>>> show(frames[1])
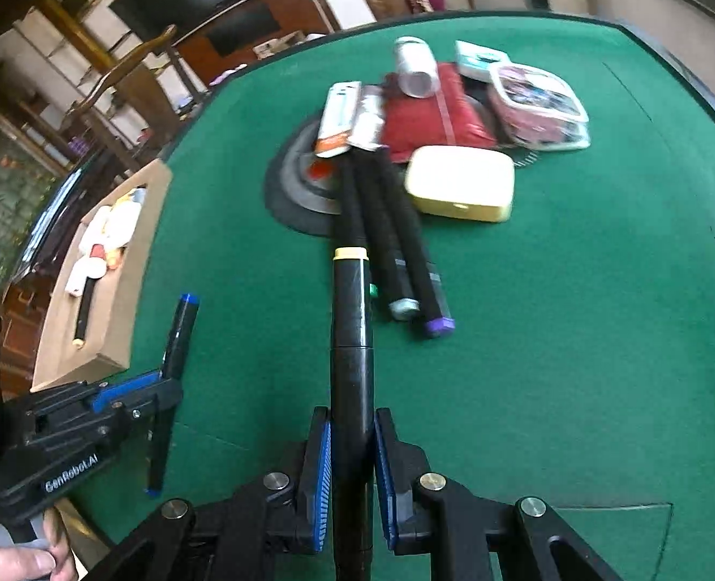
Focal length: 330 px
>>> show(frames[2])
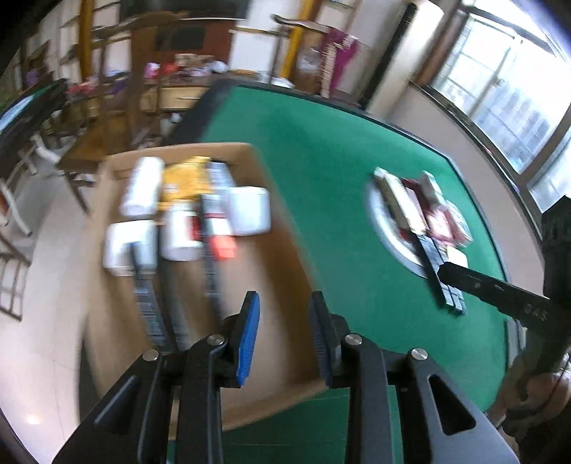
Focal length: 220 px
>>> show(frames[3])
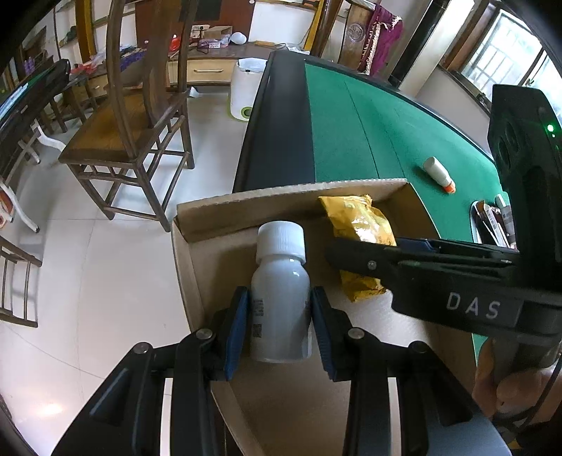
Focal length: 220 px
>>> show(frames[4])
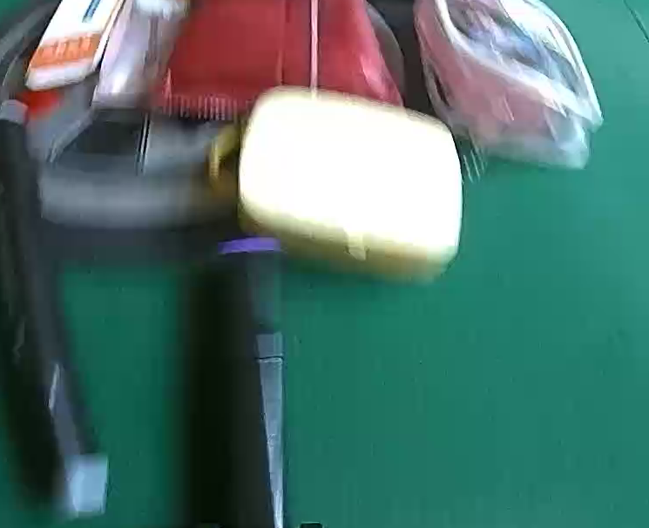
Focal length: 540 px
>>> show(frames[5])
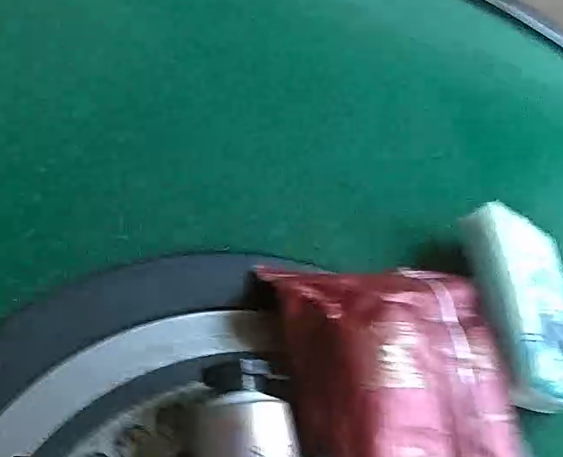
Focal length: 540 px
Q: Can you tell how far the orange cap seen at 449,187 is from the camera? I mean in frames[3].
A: 25.0 centimetres
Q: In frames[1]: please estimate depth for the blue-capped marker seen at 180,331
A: 20.9 centimetres
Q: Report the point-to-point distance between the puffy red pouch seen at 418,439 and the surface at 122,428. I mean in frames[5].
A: 7.9 centimetres
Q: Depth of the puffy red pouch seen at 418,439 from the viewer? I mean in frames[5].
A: 13.1 centimetres
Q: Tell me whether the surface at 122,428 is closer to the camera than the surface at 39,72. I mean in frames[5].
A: yes
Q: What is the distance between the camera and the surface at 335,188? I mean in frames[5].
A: 20.4 centimetres
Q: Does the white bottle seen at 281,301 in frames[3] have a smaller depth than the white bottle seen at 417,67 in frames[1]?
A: yes
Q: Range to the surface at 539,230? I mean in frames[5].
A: 25.1 centimetres
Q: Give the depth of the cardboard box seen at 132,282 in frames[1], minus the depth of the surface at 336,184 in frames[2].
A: -6.4 centimetres
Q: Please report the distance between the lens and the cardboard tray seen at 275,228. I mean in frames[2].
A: 24.3 centimetres
